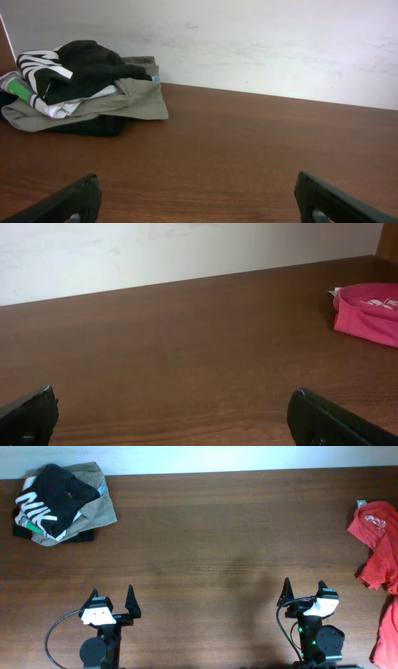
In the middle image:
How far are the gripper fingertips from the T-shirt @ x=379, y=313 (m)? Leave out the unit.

0.410

